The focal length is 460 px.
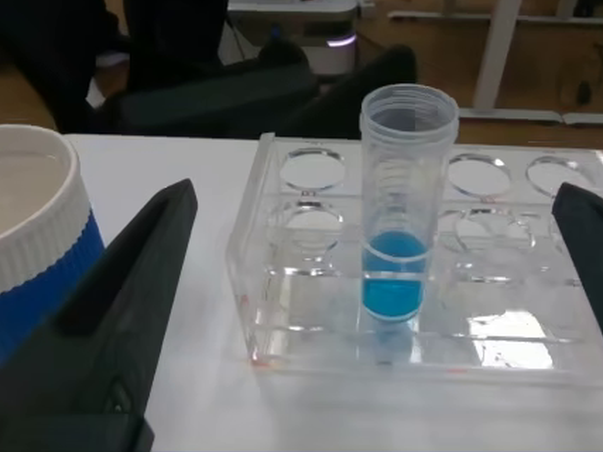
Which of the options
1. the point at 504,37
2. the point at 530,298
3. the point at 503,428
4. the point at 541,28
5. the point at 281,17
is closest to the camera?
the point at 503,428

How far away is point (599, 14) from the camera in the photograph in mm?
2278

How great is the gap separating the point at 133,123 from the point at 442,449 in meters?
0.403

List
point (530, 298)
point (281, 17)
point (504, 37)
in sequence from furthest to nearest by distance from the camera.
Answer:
point (281, 17), point (504, 37), point (530, 298)

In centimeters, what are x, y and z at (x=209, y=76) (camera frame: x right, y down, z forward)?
(-19.3, -31.8, 98.1)

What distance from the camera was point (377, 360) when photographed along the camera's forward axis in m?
0.209

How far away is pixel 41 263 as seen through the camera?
16.7cm

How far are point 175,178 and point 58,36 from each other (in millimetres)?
471

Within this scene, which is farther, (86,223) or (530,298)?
(530,298)

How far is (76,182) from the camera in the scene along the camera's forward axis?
17.6 centimetres

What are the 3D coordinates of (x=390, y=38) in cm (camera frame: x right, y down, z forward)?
(42.8, -89.5, 212.6)

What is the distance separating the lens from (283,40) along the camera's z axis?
173.6 cm

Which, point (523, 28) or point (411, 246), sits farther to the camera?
point (523, 28)

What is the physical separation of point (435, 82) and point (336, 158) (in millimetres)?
1781

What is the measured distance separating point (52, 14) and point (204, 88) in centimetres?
31.1

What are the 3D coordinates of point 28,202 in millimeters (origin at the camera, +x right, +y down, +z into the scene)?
(-108, -9, 190)

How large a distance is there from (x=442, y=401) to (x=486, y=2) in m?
2.764

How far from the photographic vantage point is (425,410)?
192 millimetres

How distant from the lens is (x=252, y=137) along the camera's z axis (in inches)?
19.93

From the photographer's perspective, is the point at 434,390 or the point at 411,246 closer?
the point at 411,246

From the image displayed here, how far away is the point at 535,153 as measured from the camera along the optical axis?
0.689 feet

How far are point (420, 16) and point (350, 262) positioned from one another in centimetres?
240.2

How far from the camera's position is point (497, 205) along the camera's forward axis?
0.190 meters
